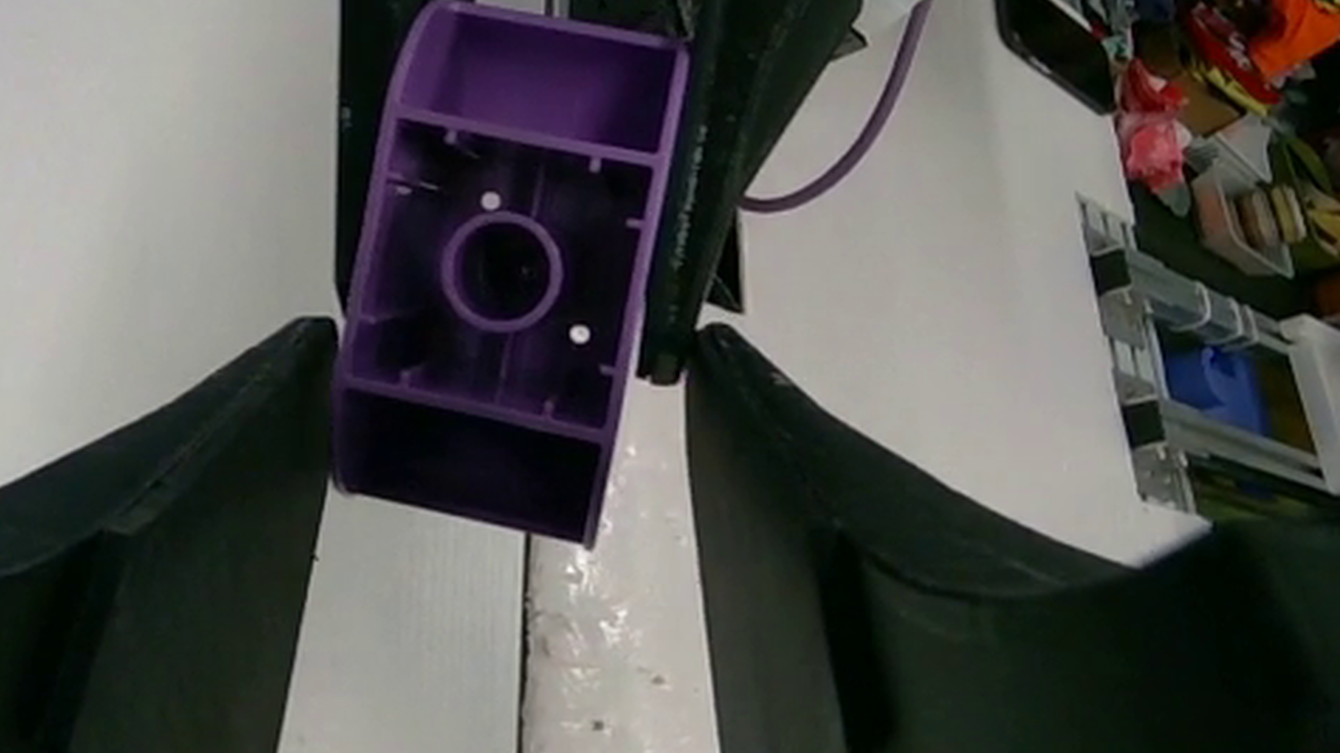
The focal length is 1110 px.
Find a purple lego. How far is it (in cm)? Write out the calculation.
Pixel: (528, 131)
Edges: (457, 513), (548, 19)
Size in the image = sqrt((548 - 457)**2 + (513 - 19)**2) = 502 px
Real size ~ 6.0 cm
Depth = focal length * real size / size in the image = 1110 * 6.0 / 502 = 13.3 cm
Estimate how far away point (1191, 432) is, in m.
0.822
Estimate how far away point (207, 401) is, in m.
0.110
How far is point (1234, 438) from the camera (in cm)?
85.6
